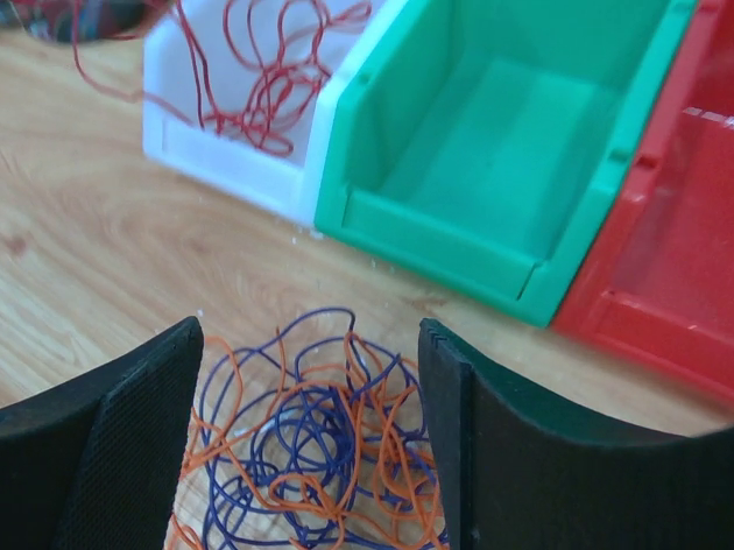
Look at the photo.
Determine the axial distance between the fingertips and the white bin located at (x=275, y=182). Roughly 0.120m ahead of the tips.
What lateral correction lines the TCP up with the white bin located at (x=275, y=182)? 0.023m to the left, roughly.
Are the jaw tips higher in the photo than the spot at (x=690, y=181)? No.
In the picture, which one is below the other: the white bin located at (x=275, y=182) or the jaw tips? In the picture, the jaw tips are below the white bin located at (x=275, y=182).
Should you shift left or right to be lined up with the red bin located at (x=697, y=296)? Should be right.
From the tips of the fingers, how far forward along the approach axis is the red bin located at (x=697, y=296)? Something like 0.062m.
